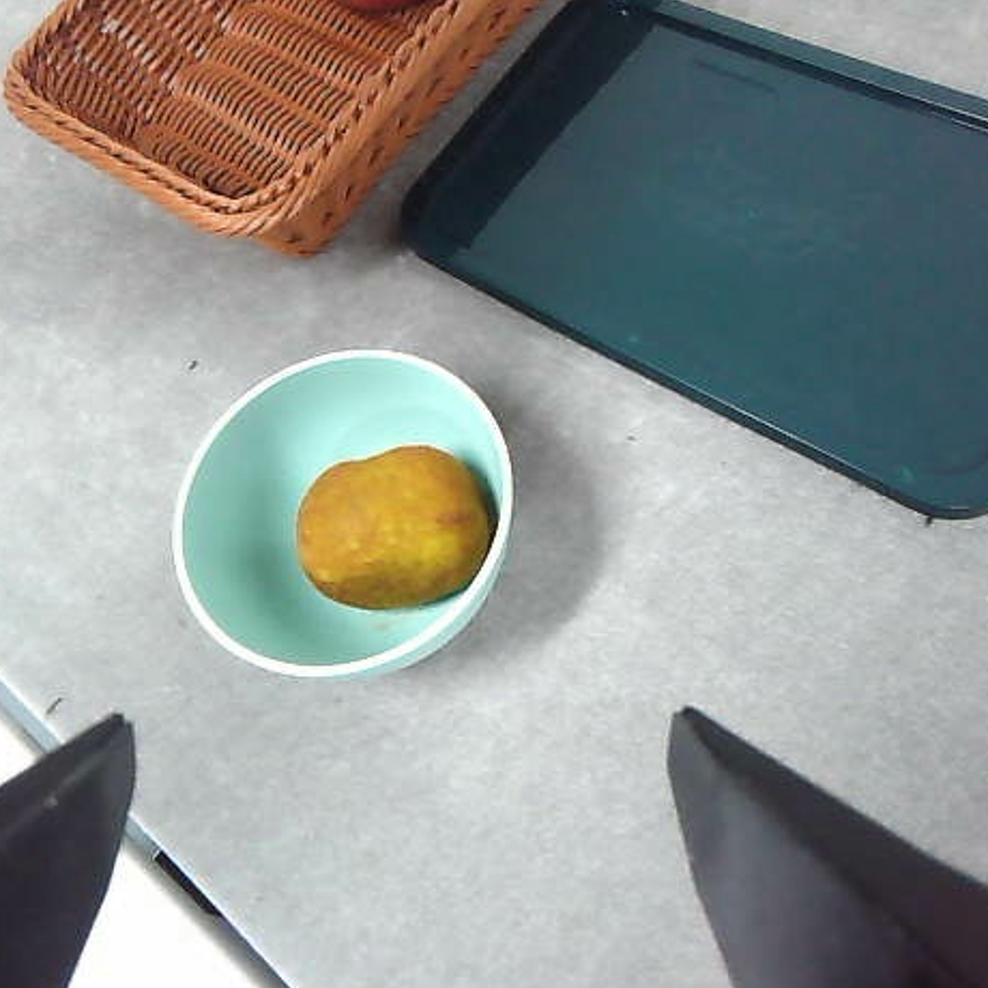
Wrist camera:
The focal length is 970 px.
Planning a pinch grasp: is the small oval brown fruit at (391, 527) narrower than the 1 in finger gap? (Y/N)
N
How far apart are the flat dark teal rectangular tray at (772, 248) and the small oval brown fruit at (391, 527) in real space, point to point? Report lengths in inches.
7.5 in
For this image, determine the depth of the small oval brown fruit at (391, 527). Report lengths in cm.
32.8 cm
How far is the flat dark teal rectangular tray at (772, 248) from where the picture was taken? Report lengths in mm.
381 mm
